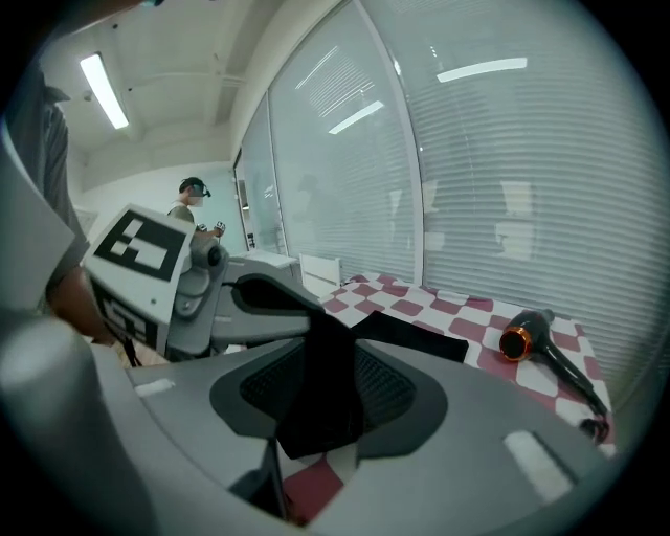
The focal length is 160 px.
Tell me the distance from the camera to the spot at pixel column 406, row 195.
Answer: That's 49.1 cm.
What's the z-distance of the spot at pixel column 340, row 267 from the camera?
Answer: The camera is 69.2 cm from the spot at pixel column 340, row 267.
Please report the distance between the lens and the spot at pixel column 319, row 160.
Answer: It's roughly 75.2 cm from the lens.
Guess how far the spot at pixel column 275, row 264 is from the lens.
Answer: That's 111.6 cm.
